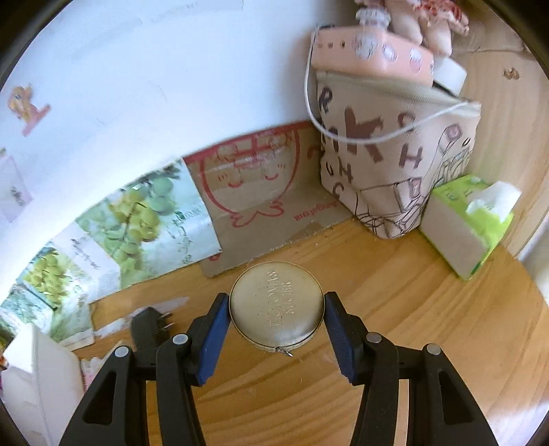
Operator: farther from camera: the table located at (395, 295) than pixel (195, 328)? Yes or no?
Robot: yes
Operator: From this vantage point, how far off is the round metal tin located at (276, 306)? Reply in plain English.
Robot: Somewhere near 10.1 cm.
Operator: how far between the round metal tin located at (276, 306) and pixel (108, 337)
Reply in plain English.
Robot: Estimated: 23.2 cm.
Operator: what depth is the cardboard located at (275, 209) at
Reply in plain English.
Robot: Maybe 27.0 cm.
